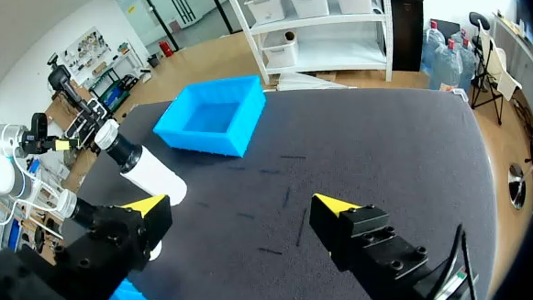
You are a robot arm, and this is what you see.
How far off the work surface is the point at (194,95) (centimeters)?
4.6 cm
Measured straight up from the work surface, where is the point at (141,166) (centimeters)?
12.1 cm
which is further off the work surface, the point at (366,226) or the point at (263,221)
the point at (366,226)
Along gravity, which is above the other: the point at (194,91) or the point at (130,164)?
the point at (130,164)
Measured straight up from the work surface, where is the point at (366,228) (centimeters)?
18.8 cm
